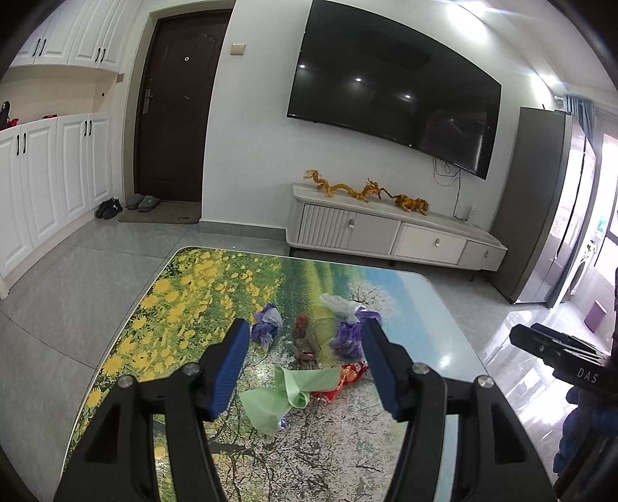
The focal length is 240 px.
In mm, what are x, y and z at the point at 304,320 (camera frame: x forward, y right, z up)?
(336, -2, -87)

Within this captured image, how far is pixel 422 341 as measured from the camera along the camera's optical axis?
0.351 meters

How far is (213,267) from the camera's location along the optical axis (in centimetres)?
43.7

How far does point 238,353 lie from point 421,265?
1.856 m

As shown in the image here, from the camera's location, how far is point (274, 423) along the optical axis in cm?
19.0

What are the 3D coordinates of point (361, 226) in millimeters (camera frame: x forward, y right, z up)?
(1307, 313, 194)

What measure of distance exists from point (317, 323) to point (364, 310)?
9.5 centimetres

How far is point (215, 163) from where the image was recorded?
1.343 metres

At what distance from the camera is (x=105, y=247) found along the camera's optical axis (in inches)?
46.33

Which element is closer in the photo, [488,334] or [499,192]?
[488,334]

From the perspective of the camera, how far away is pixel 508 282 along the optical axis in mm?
1480

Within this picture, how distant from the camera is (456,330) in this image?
1.255 feet

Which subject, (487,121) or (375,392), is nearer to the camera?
(375,392)

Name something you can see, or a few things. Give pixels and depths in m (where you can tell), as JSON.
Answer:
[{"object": "red snack wrapper", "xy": [346, 377], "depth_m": 0.250}, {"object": "grey fridge", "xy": [541, 201]}, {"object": "green paper", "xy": [282, 394]}, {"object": "landscape", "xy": [185, 294], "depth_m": 0.357}, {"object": "TV cabinet", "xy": [390, 232], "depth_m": 1.345}]

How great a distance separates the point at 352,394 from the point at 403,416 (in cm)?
22.5

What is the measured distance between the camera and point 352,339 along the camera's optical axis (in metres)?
0.288

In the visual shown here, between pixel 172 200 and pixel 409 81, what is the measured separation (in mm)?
2229

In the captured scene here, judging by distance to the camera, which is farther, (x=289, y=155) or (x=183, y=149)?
(x=183, y=149)
